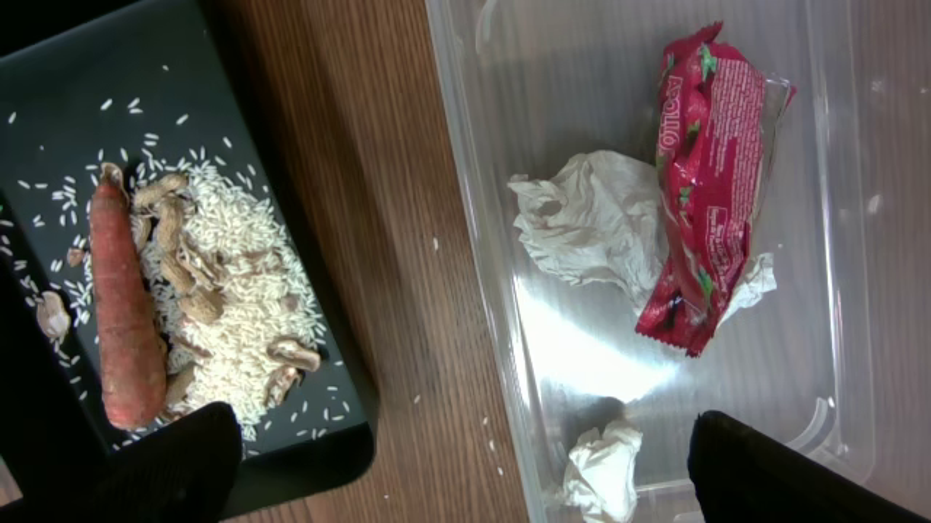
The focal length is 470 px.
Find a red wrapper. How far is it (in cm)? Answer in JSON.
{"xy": [713, 87], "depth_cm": 19.4}
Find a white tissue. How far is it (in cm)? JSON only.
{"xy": [600, 491], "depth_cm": 24.0}
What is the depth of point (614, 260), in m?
0.214
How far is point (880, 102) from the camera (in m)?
0.233
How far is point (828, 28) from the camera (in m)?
0.227
